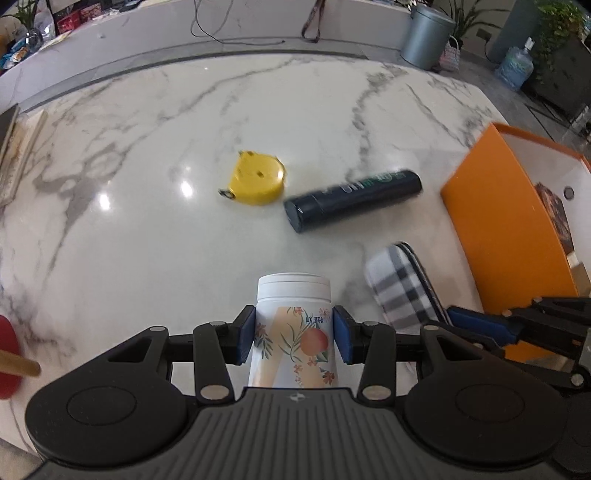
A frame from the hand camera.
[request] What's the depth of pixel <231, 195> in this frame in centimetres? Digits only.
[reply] 24.0
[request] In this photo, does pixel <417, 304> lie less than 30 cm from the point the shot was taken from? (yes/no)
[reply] yes
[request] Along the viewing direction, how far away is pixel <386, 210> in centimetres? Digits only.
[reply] 26.5
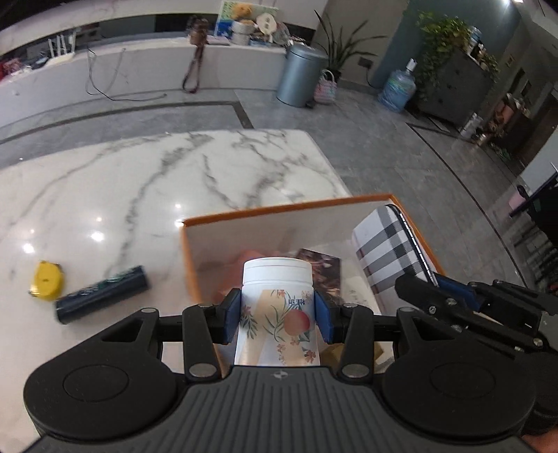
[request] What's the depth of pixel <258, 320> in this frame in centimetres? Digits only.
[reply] 12.6
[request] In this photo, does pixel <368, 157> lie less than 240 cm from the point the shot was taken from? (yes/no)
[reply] yes
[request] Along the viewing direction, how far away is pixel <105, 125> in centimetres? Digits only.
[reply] 102.0
